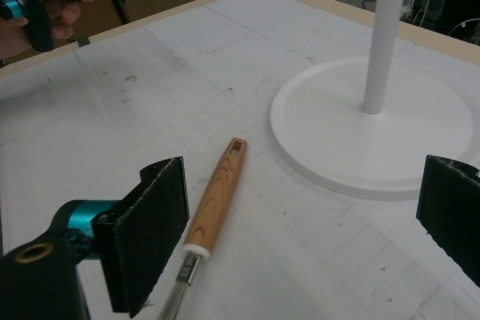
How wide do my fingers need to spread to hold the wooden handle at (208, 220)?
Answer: roughly 2.2 cm
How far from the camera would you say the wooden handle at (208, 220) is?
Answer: roughly 21.3 cm
